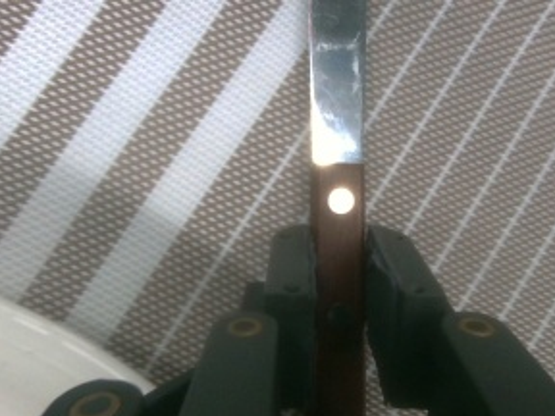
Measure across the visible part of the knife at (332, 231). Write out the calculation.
Actual span ≈ 1.1 cm
Endpoints: (314, 231), (364, 231)
Span in the image = 364 − 314 = 50 px
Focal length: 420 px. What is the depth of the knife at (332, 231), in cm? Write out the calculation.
Depth = focal length × actual span ÷ span in the image = 420 × 1.1 ÷ 50 = 9.2 cm
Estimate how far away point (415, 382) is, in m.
0.074
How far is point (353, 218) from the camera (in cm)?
8.9
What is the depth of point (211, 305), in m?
0.110
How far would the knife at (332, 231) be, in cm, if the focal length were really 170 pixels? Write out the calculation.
Depth = focal length × actual span ÷ span in the image = 170 × 1.1 ÷ 50 = 3.7 cm
